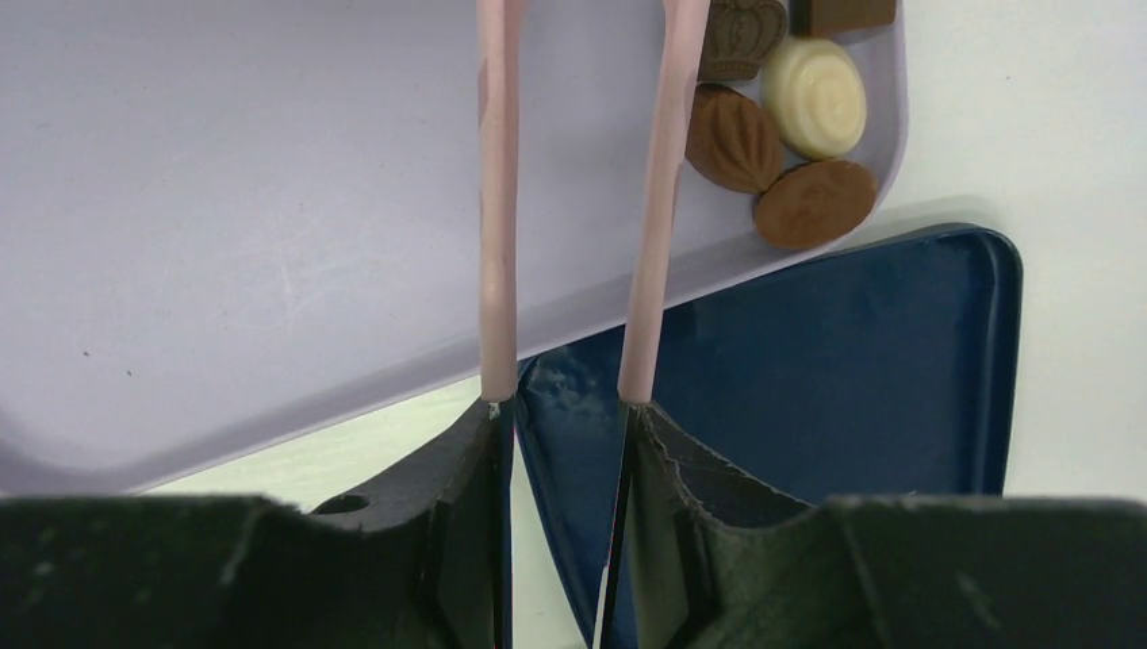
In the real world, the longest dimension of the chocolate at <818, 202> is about 1.4 inches.
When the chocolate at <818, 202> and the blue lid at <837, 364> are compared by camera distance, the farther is the blue lid.
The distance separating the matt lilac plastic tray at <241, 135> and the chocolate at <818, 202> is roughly 6.5 inches.
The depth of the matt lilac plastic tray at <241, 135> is 6.3 inches.
